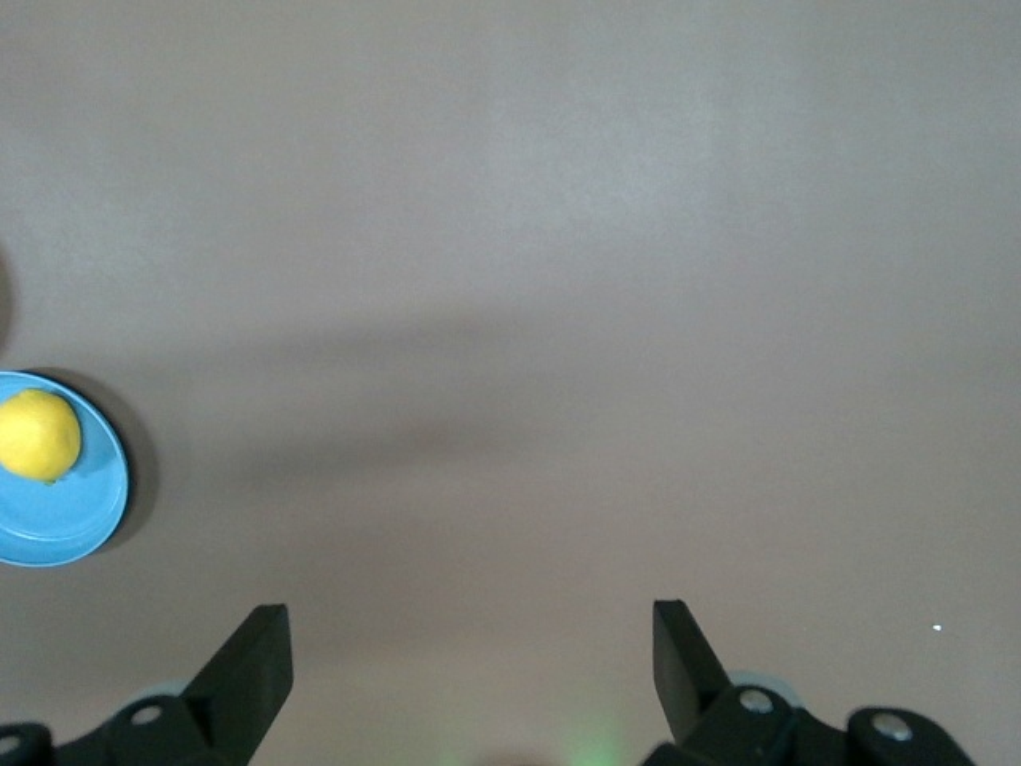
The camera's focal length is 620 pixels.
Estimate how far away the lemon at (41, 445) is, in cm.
57.2
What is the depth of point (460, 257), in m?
0.56
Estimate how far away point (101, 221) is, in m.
0.56
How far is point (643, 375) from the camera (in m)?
0.59
